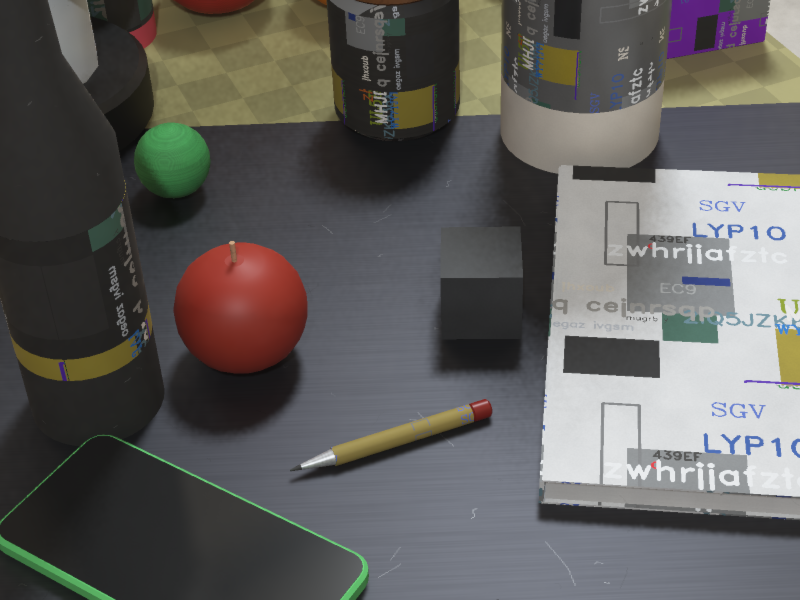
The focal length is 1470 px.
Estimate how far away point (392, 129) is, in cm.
80.7
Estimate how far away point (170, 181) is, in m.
0.762
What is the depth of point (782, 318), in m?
0.676
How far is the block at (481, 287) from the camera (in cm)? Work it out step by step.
True size ≈ 5.2 cm
Opposite edges: (481, 227), (481, 338)
Size in the image = 338 − 227 = 111 px
Depth = focal length × true size / size in the image = 1470 × 5.2 / 111 = 68.9 cm
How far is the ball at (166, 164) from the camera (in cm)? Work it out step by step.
True size ≈ 3.9 cm
Opposite edges: (145, 186), (198, 133)
Size in the image = √((198 − 145)² + (186 − 133)²) = 75 px
Depth = focal length × true size / size in the image = 1470 × 3.9 / 75 = 76.4 cm
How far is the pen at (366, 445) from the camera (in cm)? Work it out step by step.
True size ≈ 9.3 cm
Opposite edges: (290, 470), (491, 406)
Size in the image = √((491 − 290)² + (470 − 406)²) = 211 px
Depth = focal length × true size / size in the image = 1470 × 9.3 / 211 = 64.8 cm
